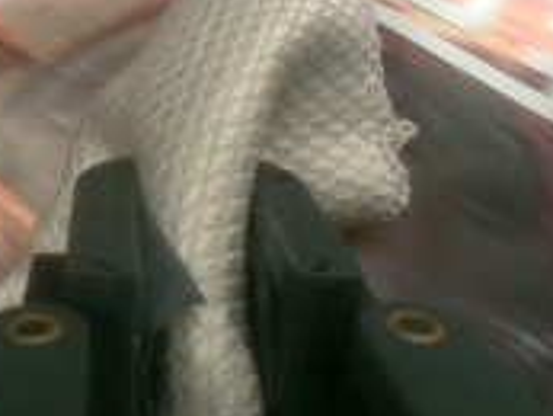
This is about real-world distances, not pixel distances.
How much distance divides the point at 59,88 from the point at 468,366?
0.09 meters

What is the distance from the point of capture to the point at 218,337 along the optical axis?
0.08 metres

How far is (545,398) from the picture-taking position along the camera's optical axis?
117mm

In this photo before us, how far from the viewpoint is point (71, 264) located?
0.07 metres

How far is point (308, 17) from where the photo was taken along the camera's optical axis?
0.09 m

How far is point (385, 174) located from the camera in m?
0.10

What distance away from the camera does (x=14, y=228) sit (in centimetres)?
11.3

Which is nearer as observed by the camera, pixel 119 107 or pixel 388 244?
pixel 119 107

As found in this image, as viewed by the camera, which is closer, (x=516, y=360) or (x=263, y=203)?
(x=263, y=203)

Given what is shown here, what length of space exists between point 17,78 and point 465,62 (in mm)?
87

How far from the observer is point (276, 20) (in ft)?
0.30

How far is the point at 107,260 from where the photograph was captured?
6.9 cm

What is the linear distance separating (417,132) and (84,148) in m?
0.06

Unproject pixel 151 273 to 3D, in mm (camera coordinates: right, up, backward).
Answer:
(-14, -8, -80)

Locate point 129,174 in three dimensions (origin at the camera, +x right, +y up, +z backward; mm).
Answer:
(-19, 4, -86)
